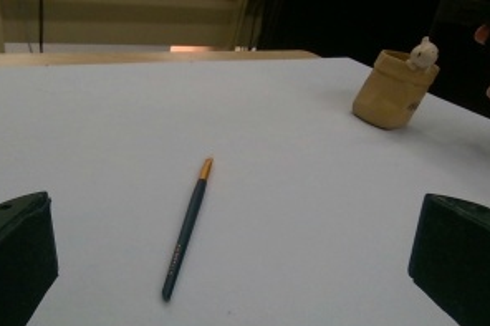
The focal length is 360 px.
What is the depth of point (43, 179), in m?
0.235
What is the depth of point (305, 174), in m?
0.309
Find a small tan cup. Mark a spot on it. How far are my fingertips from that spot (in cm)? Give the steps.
Where the fingertips would meet: at (227, 218), depth: about 11.2 cm
Small tan cup: at (396, 86), depth: about 41.2 cm
Ahead = object depth - fingertip depth = 41.2 - 11.2 = 30.0 cm
Right of the fingertips: about 22.4 cm
Down from the fingertips: about -13.5 cm
Distance = sqrt(ahead^2 + right^2 + down^2) = sqrt(30.0^2 + 22.4^2 + (-13.5)^2) = 39.8 cm
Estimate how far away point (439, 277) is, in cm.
8.4
